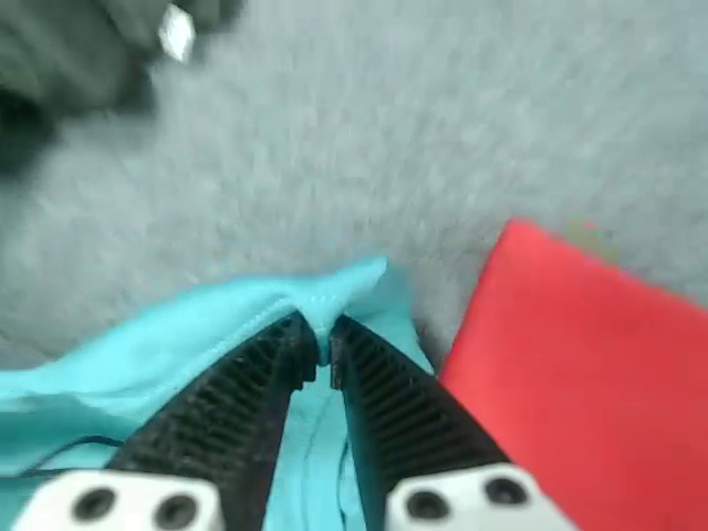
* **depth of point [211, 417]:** 9.3 centimetres
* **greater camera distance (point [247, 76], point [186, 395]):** point [247, 76]
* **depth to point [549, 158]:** 23.8 centimetres
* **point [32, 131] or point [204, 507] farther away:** point [32, 131]
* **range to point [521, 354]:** 20.7 centimetres
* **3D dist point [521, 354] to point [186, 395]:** 15.0 centimetres
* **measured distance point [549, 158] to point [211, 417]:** 20.3 centimetres
